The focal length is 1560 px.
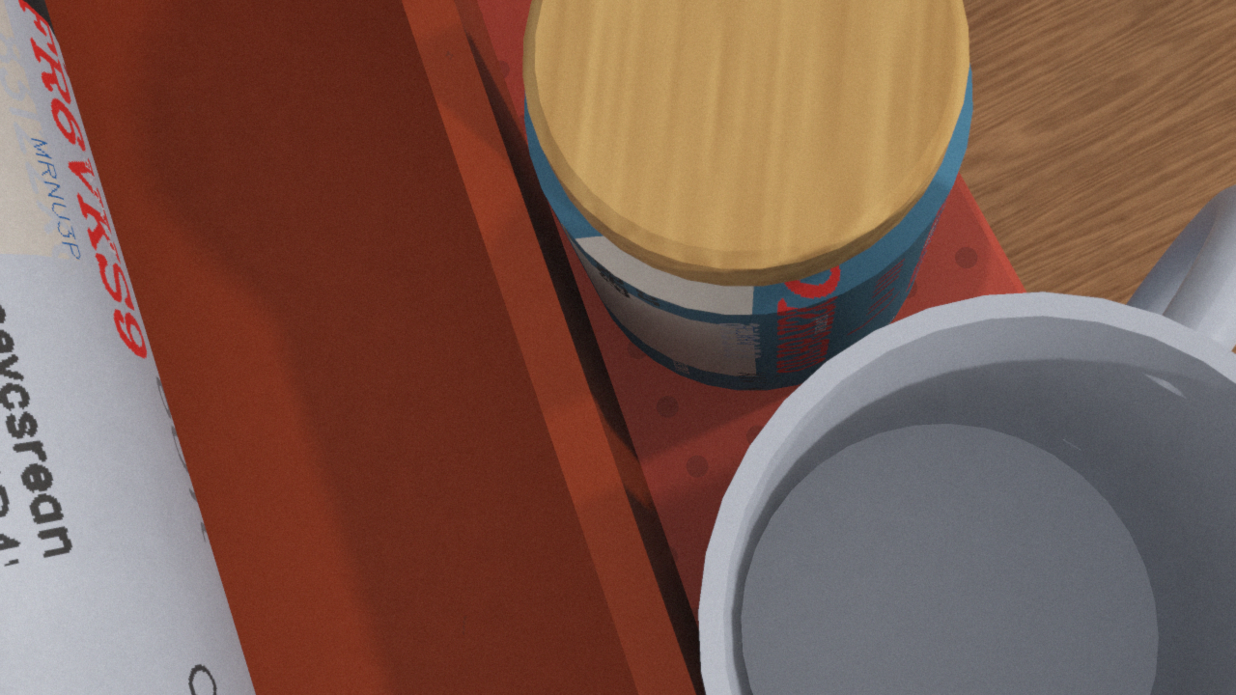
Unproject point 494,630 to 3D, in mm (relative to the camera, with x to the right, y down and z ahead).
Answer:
(-24, 54, 299)

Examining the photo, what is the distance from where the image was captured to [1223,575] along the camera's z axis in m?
0.240

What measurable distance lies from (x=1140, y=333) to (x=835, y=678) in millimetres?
119

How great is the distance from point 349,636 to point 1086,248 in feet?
2.330

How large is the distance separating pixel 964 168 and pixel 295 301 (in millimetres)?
686

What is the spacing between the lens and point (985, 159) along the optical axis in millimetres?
936

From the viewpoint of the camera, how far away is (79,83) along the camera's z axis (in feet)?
1.072

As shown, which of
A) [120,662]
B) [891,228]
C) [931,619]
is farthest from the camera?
[931,619]

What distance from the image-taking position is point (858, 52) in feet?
0.689

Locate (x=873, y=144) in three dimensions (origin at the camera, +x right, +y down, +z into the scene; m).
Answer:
(0.034, -0.027, 0.208)

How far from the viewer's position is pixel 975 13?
952 mm

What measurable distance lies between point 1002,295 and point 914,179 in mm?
23

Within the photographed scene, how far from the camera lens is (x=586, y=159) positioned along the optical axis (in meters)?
0.211

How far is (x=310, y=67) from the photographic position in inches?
12.69

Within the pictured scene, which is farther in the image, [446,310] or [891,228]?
[446,310]

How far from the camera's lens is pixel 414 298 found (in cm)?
31.2

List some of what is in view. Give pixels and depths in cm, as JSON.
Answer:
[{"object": "jar", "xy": [747, 167], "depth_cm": 20.9}]

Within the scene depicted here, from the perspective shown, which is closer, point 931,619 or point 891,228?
point 891,228
